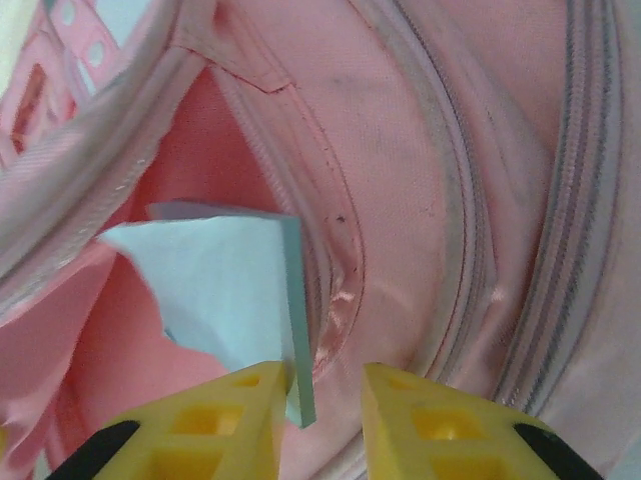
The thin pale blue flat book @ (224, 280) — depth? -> It's roughly 11.1cm from the lens.
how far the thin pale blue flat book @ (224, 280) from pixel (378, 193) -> 5.3cm
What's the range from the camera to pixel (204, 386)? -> Roughly 7.7cm.
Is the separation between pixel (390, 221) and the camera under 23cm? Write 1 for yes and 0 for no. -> 1
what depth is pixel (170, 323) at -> It's 13.8cm away.
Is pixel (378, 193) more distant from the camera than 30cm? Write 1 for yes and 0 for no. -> 0
